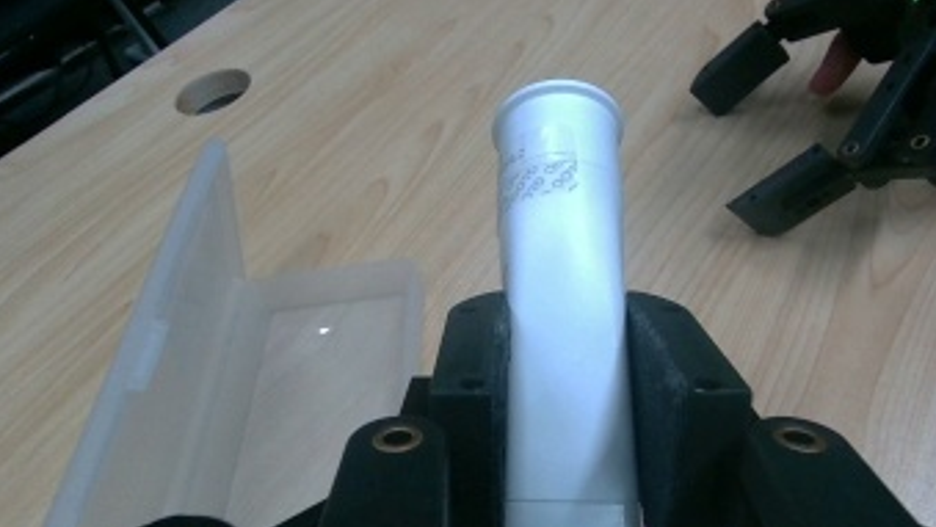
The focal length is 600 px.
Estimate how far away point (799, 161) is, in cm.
21.4
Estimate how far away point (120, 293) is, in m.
0.28
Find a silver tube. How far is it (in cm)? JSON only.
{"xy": [567, 337], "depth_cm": 9.6}
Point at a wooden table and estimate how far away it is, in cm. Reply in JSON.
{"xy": [890, 368], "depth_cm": 20.4}
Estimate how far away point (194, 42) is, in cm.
42.2
